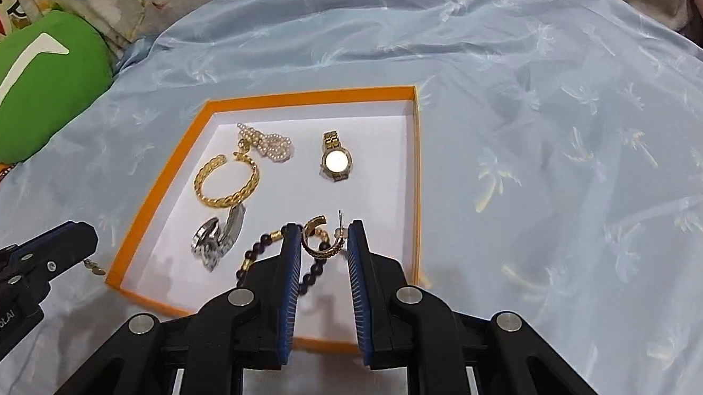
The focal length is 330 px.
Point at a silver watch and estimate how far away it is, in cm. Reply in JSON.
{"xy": [216, 237], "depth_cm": 22.2}
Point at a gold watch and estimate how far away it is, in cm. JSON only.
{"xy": [336, 158], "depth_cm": 25.0}
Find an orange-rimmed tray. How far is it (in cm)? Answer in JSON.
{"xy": [163, 179], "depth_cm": 25.6}
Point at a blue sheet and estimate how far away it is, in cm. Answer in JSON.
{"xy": [588, 168], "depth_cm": 19.2}
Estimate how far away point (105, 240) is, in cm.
25.4
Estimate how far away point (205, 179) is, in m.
0.28
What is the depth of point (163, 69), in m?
0.45
